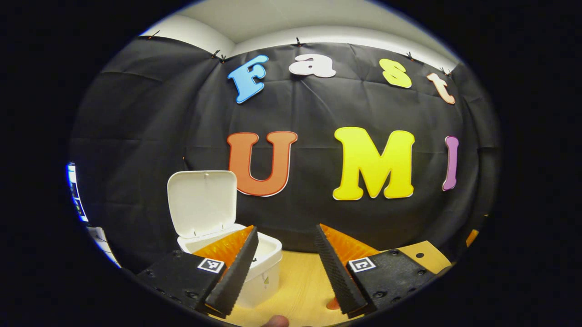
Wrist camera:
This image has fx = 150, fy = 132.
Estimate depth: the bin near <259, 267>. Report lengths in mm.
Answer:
210
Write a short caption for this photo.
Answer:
A two-jaw gripper faces an open white container beneath colourful letters on a black cloth backdrop.
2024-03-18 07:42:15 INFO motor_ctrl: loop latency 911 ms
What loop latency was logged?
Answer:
The logged loop latency was 911 ms.
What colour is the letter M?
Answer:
Bright yellow
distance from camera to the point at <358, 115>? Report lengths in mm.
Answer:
502
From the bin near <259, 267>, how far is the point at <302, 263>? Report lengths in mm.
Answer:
416
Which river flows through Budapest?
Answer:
The Danube flows through Budapest.
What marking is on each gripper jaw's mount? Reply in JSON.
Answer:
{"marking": "square black-and-white fiducial tag"}
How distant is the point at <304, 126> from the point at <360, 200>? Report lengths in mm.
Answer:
389
